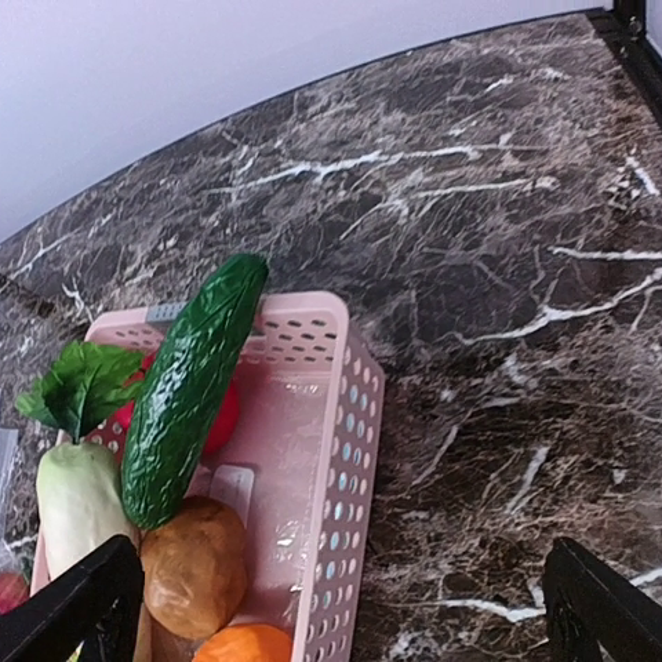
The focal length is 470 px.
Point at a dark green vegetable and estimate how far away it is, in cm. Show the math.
Position in the image: (191, 373)
Edges: (149, 372), (221, 401)
Size in pixels = √((221 − 149)² + (401 − 372)²) = 78 px
Real size ≈ 4.0 cm
Distance from the camera = focal length × real size ÷ size in pixels = 470 × 4.0 ÷ 78 = 24.1 cm
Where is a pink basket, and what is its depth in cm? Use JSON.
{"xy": [309, 379], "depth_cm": 31.0}
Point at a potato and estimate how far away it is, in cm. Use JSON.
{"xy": [193, 555], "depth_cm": 24.0}
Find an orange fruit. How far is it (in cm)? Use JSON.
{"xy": [239, 642], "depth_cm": 21.1}
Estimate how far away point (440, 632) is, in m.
0.219
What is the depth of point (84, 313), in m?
0.470
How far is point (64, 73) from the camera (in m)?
0.451
